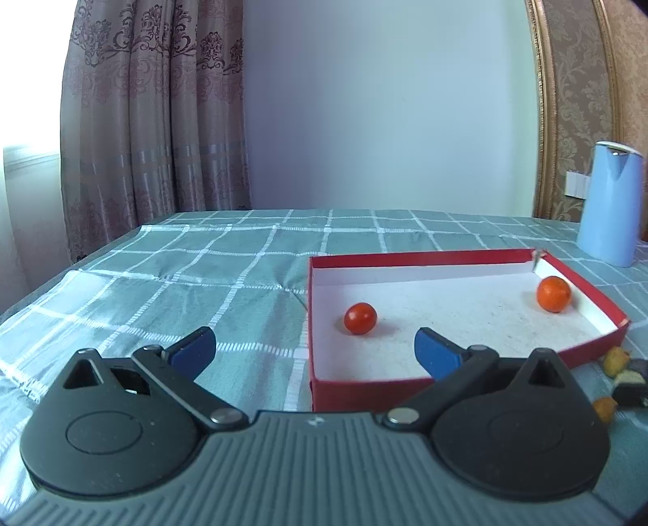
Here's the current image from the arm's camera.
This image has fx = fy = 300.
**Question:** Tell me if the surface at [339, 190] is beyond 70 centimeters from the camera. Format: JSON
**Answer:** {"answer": true}

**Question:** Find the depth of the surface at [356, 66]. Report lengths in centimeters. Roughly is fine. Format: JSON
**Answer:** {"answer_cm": 104}

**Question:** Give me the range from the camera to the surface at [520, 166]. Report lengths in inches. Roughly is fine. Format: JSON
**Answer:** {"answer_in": 37}

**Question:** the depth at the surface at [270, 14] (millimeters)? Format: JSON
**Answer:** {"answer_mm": 1030}

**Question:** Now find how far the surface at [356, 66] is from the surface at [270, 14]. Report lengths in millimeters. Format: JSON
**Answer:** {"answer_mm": 493}

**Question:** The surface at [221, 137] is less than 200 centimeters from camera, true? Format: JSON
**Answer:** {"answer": true}

